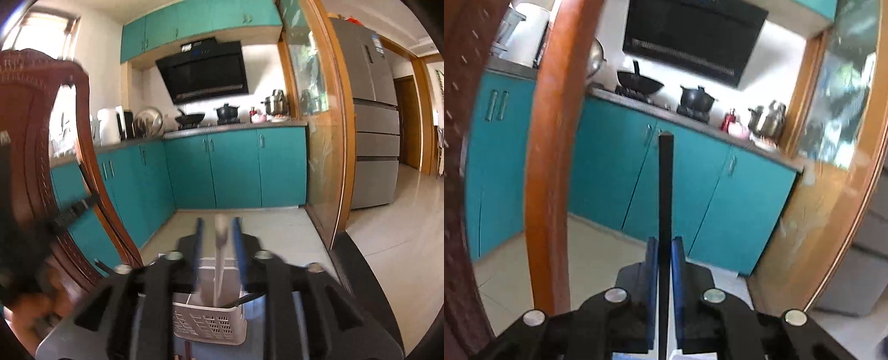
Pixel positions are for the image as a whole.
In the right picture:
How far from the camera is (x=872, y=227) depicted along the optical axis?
1.231 meters

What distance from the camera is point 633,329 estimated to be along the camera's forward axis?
0.068m

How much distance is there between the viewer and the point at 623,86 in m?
1.574

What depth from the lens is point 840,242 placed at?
0.826 metres

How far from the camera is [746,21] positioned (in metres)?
1.388

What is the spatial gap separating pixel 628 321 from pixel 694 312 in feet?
0.069

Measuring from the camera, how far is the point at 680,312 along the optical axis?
76mm

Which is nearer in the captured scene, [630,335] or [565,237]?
[630,335]

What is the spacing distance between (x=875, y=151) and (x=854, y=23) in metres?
0.906

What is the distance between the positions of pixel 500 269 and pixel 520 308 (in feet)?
0.742

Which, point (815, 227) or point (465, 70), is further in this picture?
point (815, 227)

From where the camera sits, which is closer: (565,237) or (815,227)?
(565,237)

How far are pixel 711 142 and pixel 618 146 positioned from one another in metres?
0.512

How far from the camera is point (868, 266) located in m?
1.277

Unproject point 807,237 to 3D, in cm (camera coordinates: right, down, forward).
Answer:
(67.4, 27.2, 109.8)

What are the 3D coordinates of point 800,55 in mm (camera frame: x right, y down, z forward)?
(1074, -993, 1719)

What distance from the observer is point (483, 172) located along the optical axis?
736 mm
